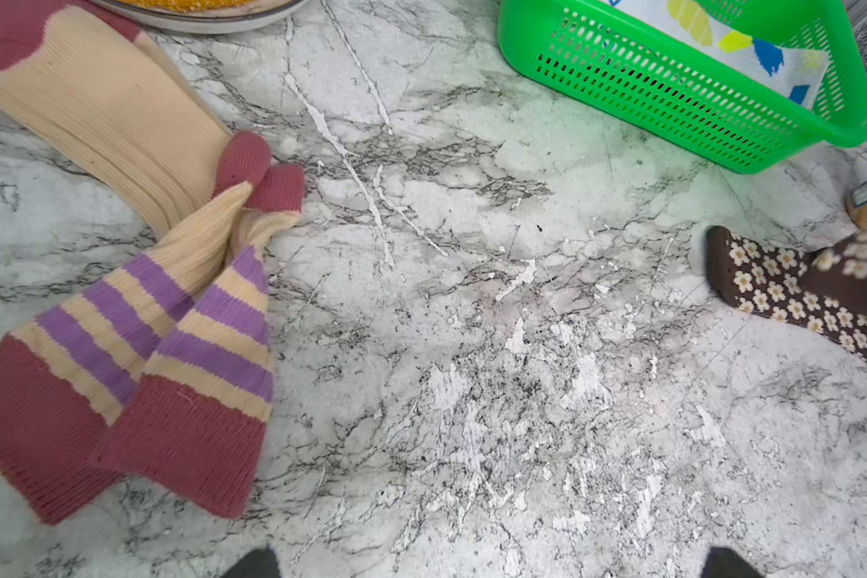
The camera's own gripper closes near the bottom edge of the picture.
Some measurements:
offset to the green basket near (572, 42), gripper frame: Right: 7cm; up: 11cm; forward: 34cm
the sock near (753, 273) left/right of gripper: Right
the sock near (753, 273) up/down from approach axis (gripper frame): Down: 6cm
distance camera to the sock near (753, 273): 40cm
